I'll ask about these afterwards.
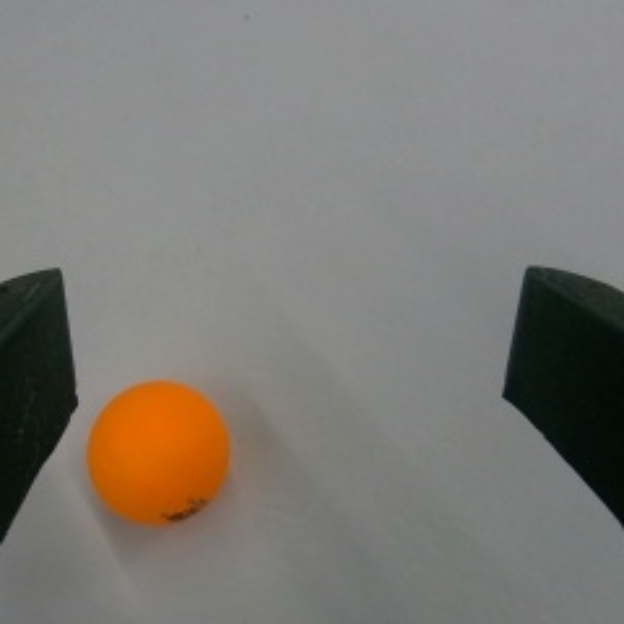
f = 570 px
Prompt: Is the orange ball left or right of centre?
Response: Left

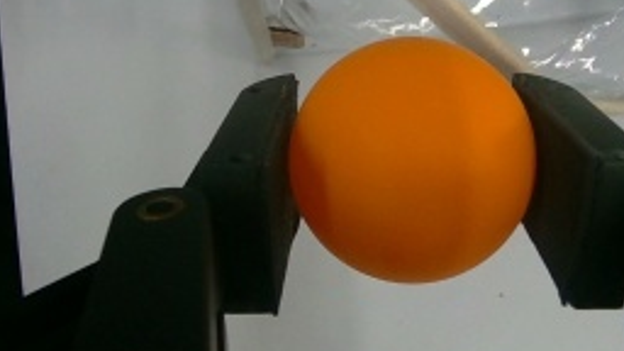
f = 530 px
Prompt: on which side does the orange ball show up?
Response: Right

